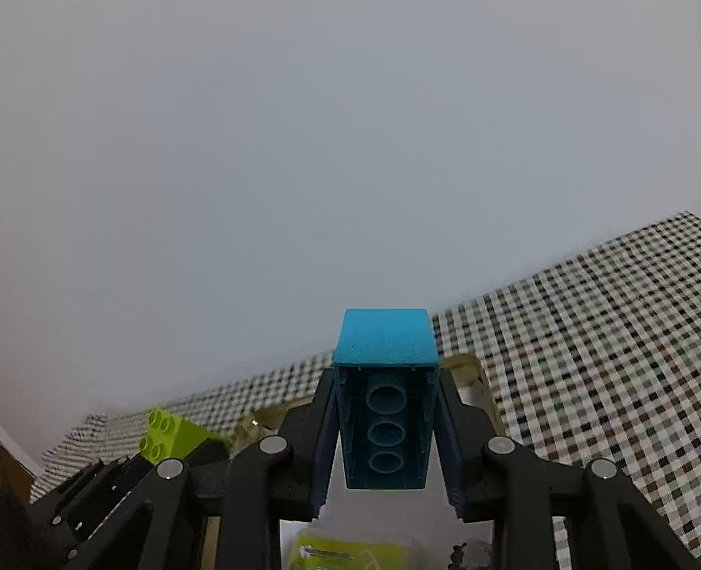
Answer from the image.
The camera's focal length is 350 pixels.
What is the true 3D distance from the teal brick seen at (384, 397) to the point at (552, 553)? approx. 69 millimeters
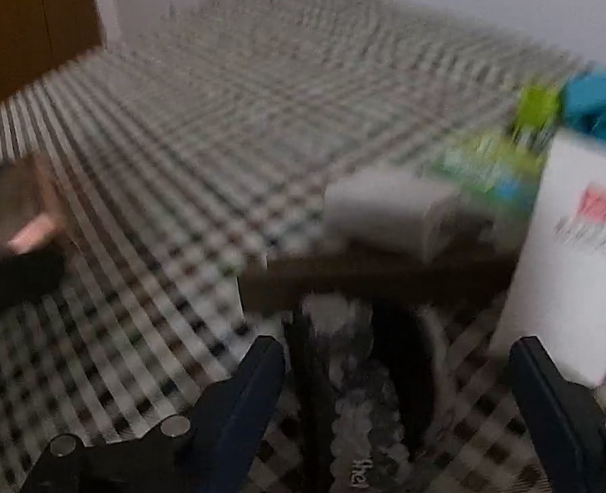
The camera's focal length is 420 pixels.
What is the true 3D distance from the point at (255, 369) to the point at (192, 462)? approx. 31 millimeters
